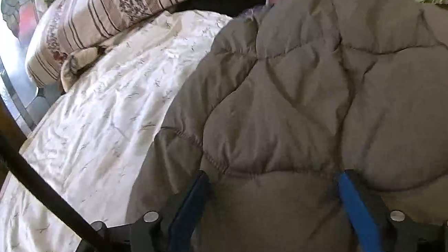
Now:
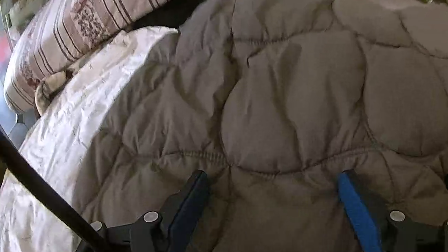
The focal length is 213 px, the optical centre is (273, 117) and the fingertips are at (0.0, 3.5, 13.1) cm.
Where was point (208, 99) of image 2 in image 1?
[331, 113]
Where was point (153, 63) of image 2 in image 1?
[226, 52]
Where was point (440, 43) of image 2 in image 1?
out of view
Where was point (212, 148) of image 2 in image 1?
[331, 168]
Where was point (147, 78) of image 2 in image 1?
[225, 71]
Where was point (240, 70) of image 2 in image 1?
[355, 83]
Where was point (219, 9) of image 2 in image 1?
[316, 4]
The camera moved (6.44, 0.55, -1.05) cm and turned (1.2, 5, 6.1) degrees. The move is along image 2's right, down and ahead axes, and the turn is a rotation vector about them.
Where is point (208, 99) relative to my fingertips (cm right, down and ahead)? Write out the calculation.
In image 1: (331, 113)
Lens distortion: small
Corrected for the turn = (331, 113) rotated by (-1.2, -5, -6.1) degrees = (311, 112)
Disparity in x = 311 − 208 = 103 px
Pixels from centre = 311 − 273 = 38 px
Depth = (focal length × move right − pixels from centre × move ahead) ÷ disparity = (213 × 6.44 − 38 × (-1.05)) ÷ 103 = (1371.72 − (-39.9)) ÷ 103 = 1411.62 ÷ 103 = 13.7 cm
Right of the camera = (x − centre x) × depth ÷ focal length = (208 − 273) × 13.7 ÷ 213 = -4.2 cm
Down from the camera = (y − centre y) × depth ÷ focal length = (99 − 117) × 13.7 ÷ 213 = -1.2 cm
Offset = (right, down, depth) − fingertips = (-4.2, -1.2, 13.7) − (0.0, 3.5, 13.1) = (-4.2, -4.7, 0.6) cm
Between the fingers? no
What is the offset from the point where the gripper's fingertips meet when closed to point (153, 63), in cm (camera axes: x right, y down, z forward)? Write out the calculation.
In image 1: (226, 52)
Lens distortion: too large to triangulate
Estimated depth ≈ 18.8 cm
Right of the camera ≈ -12.3 cm
Down from the camera ≈ -5.6 cm
Offset = (right, down, depth) − fingertips = (-12.3, -5.6, 18.8) − (0.0, 3.5, 13.1) = (-12.3, -9.1, 5.7) cm
Between the fingers? no
